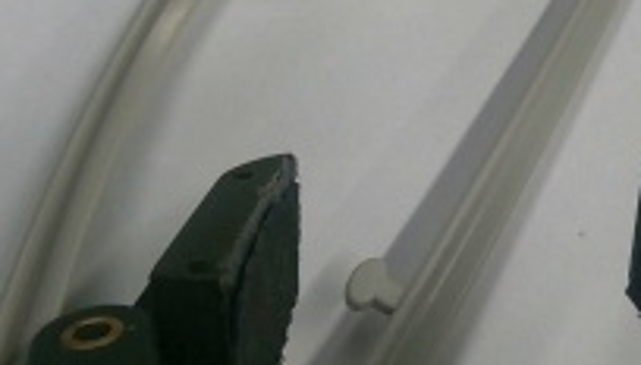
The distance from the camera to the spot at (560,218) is 15.7 centimeters.
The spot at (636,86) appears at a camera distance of 17.9 centimeters.
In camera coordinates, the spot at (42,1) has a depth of 16.7 centimeters.
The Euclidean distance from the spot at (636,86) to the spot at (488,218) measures 6.4 centimeters.
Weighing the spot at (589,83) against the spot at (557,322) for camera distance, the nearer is the spot at (557,322).
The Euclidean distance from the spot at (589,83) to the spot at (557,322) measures 6.9 centimeters.
